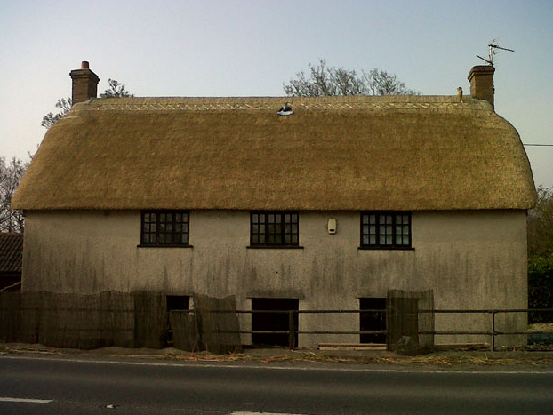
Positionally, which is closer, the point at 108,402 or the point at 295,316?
the point at 108,402

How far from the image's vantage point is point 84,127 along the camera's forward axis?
2030cm

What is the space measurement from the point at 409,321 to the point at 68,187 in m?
11.6

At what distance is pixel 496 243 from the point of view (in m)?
16.7

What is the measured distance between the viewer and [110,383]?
33.7 feet

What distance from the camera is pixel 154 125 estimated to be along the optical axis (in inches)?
792

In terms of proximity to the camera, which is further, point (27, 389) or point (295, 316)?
point (295, 316)

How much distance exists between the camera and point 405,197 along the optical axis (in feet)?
54.9

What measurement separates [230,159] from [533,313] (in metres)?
14.7

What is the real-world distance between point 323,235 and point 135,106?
9421mm

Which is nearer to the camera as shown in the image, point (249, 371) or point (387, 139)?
point (249, 371)

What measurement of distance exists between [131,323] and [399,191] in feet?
28.7

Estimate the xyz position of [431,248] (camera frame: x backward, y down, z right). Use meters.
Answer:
(-16.82, 1.25, 4.73)

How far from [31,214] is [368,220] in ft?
36.3

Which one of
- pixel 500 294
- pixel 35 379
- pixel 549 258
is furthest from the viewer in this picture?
pixel 549 258

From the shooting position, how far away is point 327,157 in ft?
59.4

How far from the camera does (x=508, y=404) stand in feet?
29.0

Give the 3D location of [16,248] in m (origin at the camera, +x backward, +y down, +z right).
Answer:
(-27.84, 2.07, -13.16)

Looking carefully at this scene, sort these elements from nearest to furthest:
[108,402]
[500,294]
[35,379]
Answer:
[108,402] → [35,379] → [500,294]

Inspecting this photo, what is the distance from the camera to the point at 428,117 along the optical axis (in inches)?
769

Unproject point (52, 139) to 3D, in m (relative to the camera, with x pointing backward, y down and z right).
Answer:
(-20.21, -2.48, -8.21)

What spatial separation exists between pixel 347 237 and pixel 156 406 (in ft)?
31.4

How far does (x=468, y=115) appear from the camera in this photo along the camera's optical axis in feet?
64.0
